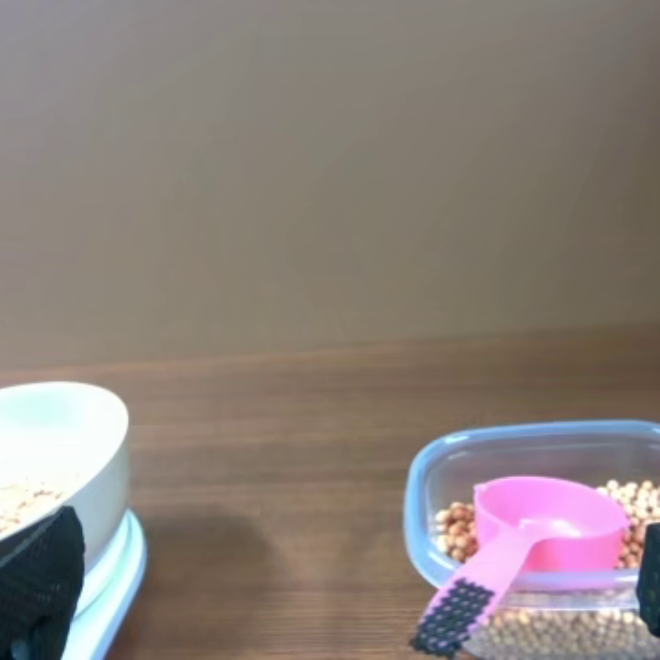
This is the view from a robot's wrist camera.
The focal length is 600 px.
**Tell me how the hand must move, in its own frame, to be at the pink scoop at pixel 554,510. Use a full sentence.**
The gripper should go 3.9 inches right, 6.1 inches down and 7.2 inches forward.

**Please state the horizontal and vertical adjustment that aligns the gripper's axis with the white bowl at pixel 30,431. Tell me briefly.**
Move 8.8 inches left and 5.9 inches down.

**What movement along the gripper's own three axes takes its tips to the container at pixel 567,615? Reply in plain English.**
3.3 inches right, 5.9 inches down and 4.4 inches forward, relative to the hand.

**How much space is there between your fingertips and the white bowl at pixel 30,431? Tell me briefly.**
roughly 14.4 inches

